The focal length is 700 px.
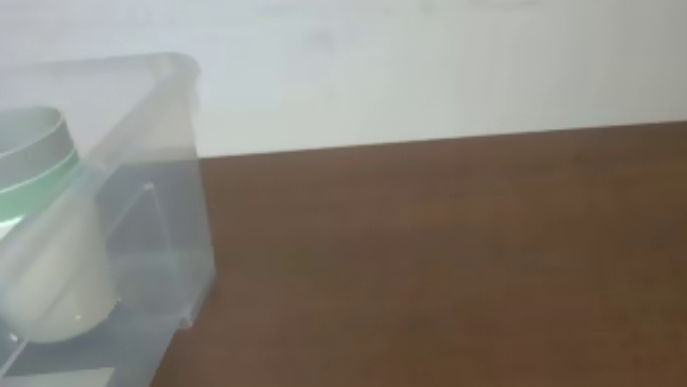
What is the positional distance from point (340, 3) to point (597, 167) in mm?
246

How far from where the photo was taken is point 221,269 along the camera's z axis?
18.64 inches

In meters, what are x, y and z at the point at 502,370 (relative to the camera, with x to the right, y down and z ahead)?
(0.080, 0.089, 0.342)

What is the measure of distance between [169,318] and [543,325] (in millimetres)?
204

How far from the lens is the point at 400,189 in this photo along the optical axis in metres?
0.544

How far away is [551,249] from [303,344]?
169 mm

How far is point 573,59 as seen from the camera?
0.578 meters

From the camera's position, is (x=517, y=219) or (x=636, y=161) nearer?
(x=517, y=219)

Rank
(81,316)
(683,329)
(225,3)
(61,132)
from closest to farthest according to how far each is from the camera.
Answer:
(81,316)
(683,329)
(61,132)
(225,3)

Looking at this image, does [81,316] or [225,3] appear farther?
[225,3]

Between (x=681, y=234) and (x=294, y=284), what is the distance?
0.250m

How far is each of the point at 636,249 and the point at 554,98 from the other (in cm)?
21.2

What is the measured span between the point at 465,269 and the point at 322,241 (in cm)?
10.7

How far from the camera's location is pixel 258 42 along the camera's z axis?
60.2 cm

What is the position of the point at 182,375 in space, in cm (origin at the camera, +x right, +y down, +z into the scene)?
(-8.2, 9.5, 37.8)

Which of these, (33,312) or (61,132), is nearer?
(33,312)

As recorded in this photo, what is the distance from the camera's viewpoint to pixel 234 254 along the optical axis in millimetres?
491

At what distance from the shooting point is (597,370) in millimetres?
331

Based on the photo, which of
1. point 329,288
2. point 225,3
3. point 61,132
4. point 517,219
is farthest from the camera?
point 225,3

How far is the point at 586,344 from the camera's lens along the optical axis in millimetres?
349

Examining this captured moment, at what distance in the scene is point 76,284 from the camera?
11.65 inches

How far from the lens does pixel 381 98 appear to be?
0.613 meters

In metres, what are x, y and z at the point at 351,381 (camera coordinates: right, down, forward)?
(0.005, 0.095, 0.353)
